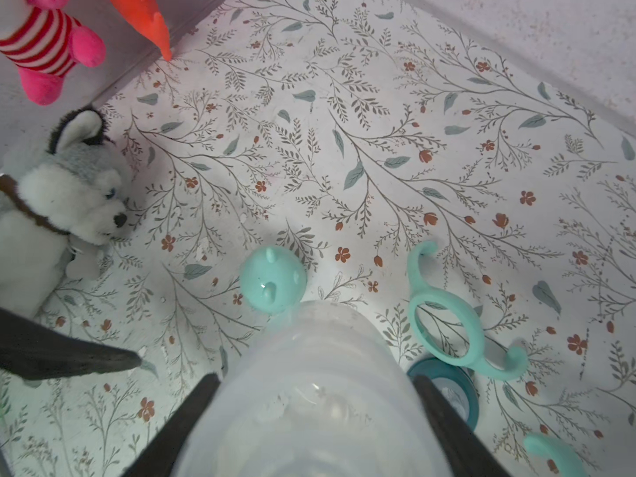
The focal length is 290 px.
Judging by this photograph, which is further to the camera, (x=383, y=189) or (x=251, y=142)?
(x=251, y=142)

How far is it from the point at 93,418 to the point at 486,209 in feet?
1.527

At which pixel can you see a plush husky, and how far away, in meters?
[35,206], 0.282 meters

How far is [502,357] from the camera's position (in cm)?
28.9

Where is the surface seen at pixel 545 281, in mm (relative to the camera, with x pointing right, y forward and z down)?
(232, 303, 41)

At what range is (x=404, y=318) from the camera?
0.307 m

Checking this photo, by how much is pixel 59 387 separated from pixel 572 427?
1.659 feet

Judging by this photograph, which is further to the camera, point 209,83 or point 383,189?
point 209,83

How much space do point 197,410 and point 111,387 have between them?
1.038 feet

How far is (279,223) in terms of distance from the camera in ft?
1.133

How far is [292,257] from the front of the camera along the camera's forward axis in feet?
0.971

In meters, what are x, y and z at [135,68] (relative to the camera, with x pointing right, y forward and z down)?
(-0.272, 0.427, -0.238)

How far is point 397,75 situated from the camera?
0.386 meters

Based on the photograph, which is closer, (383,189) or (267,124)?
(383,189)

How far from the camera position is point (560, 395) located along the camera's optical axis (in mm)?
277

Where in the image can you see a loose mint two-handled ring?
(453, 319)

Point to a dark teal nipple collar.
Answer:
(449, 392)

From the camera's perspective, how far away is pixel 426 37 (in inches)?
15.71

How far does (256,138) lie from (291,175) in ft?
0.230

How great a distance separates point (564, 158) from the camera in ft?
1.103
